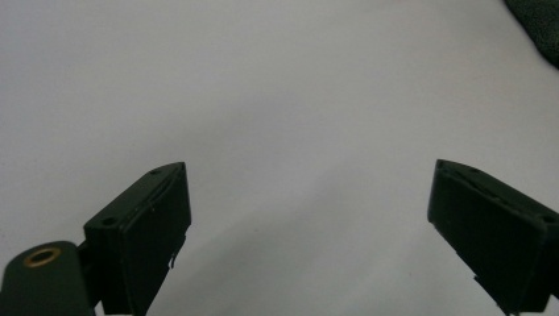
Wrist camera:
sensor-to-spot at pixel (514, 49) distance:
242 mm.
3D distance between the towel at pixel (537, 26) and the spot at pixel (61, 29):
395 mm.
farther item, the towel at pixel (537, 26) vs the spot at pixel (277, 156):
The towel at pixel (537, 26).
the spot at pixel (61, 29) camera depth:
211 mm.
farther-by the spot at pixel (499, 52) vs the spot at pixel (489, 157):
67 mm.
